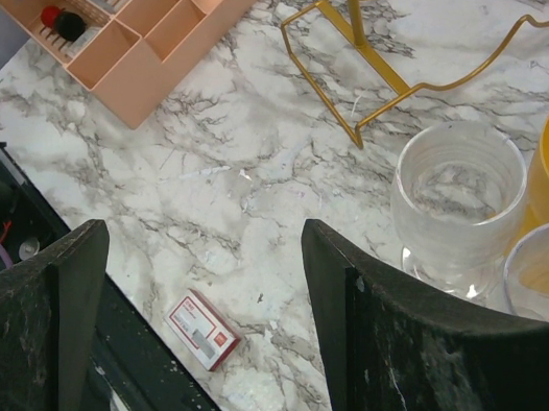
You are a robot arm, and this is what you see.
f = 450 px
What's the remaining forward stroke to the red-and-white pack?
8.1 cm.

Is the red-and-white pack leftward or rightward of the gripper?
Left.

